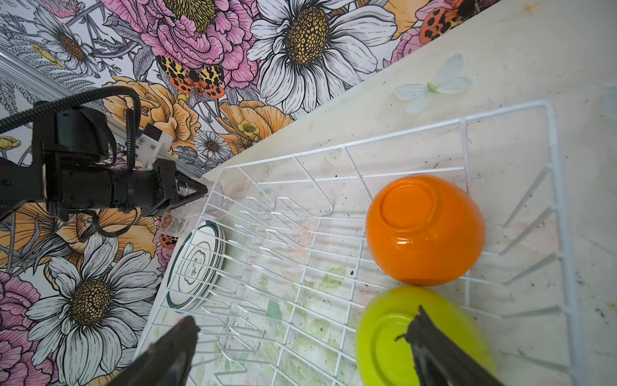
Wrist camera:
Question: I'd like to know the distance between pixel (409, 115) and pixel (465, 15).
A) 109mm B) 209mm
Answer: B

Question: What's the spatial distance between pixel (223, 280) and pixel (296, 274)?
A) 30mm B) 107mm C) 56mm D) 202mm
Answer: D

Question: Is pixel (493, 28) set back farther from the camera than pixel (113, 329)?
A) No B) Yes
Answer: A

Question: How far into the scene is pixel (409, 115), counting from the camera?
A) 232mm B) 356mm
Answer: B

